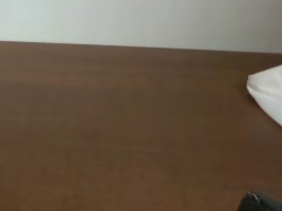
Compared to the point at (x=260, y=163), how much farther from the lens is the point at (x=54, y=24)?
~20.4 cm

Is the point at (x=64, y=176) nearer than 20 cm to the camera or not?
no

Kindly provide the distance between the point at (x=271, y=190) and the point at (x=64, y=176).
~20.0 cm

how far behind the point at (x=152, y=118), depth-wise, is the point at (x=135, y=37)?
~18.1 cm

